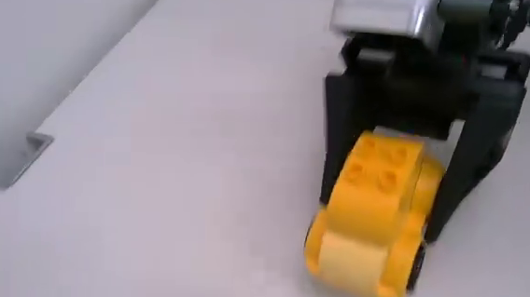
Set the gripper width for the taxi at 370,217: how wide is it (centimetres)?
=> Roughly 5.1 cm.
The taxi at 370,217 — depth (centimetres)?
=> Roughly 17.0 cm.
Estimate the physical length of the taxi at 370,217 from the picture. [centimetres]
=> Roughly 8.5 cm.
